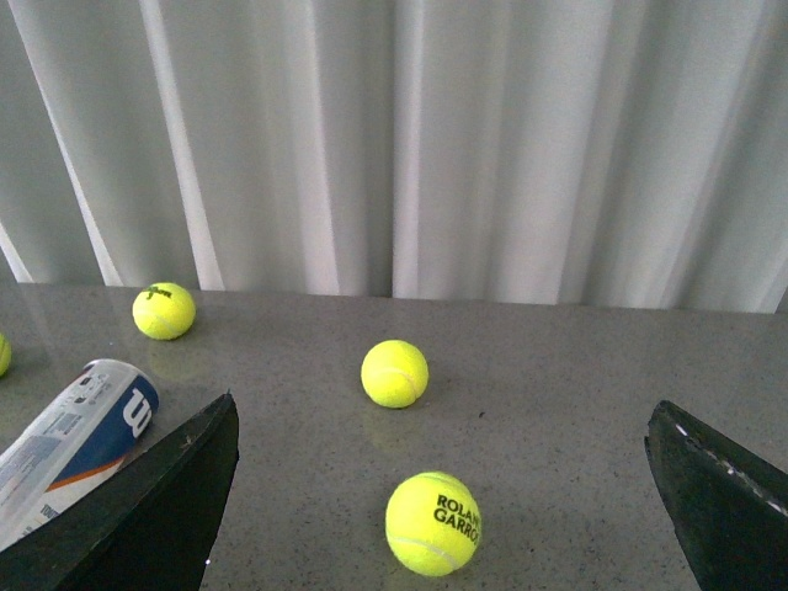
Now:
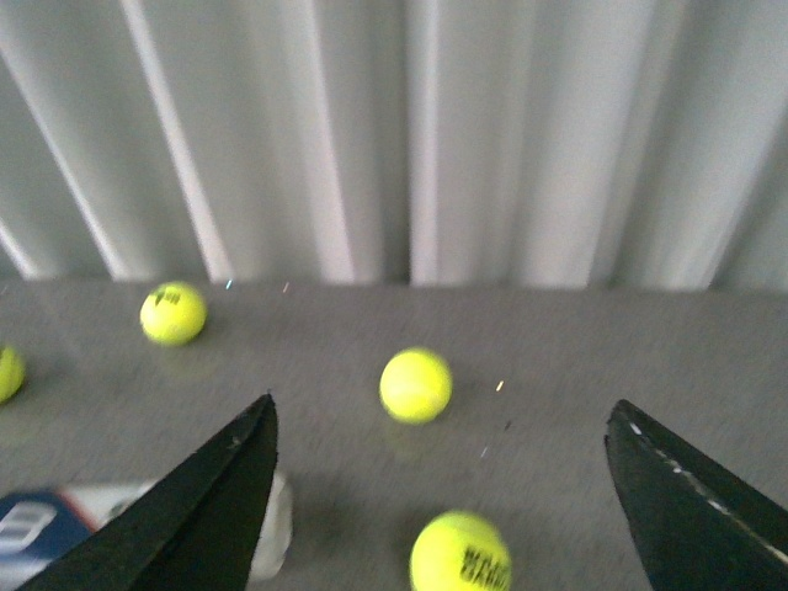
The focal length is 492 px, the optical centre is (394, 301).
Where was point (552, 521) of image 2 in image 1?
[522, 493]
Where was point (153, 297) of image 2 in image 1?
[145, 293]
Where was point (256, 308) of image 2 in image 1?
[244, 313]
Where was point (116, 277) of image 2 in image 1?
[109, 282]
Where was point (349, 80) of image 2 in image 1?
[343, 101]
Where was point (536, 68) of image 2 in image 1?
[508, 97]
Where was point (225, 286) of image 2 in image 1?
[215, 292]
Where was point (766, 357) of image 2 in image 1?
[721, 363]
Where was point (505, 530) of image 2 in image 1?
[478, 500]
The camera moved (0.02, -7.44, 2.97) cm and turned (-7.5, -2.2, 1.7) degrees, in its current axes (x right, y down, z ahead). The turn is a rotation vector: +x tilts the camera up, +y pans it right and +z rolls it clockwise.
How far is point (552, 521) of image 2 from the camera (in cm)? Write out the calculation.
In image 1: (522, 493)
Lens distortion: small
Corrected for the turn = (522, 493) rotated by (7.5, 2.2, -1.7) degrees = (541, 420)
Disparity in y = 420 − 521 = -101 px
Pixels from centre = 420 − 301 = 119 px
Depth = (focal length × move down − pixels from centre × move ahead) / disparity = (492 × (-7.44) − 119 × 2.97) / (-101) = (-3660.48 − 353.43) / (-101) = -4013.91 / (-101) = 39.7 cm
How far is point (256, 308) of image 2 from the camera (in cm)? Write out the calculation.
In image 1: (244, 313)
Lens distortion: small
Corrected for the turn = (244, 313) rotated by (7.5, 2.2, -1.7) degrees = (263, 253)
Disparity in y = 253 − 308 = -55 px
Pixels from centre = 253 − 301 = -48 px
Depth = (focal length × move down − pixels from centre × move ahead) / disparity = (492 × (-7.44) − (-48) × 2.97) / (-55) = (-3660.48 − (-142.56)) / (-55) = -3517.92 / (-55) = 64.0 cm
